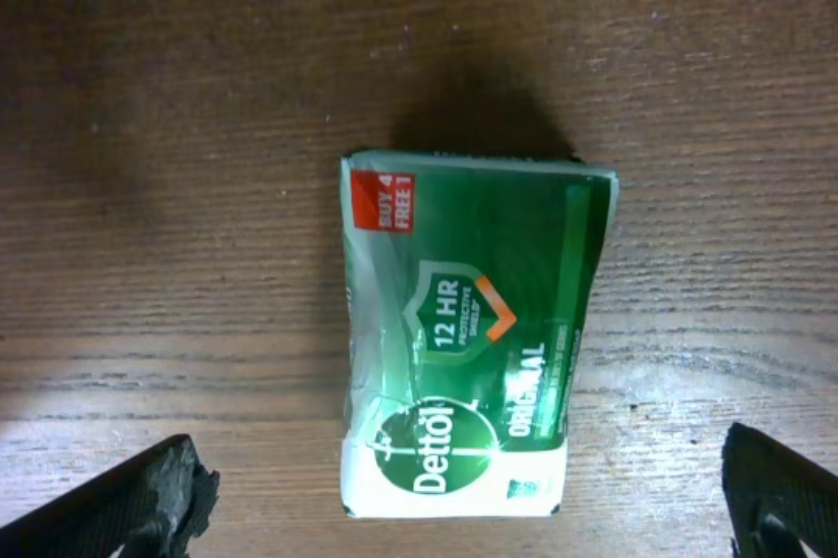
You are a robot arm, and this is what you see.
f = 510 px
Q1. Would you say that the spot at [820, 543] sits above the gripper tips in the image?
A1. No.

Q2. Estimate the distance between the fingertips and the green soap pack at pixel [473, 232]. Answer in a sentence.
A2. The gap from the gripper tips to the green soap pack at pixel [473, 232] is around 1.7 in.

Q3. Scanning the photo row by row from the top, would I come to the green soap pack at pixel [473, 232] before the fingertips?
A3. Yes.

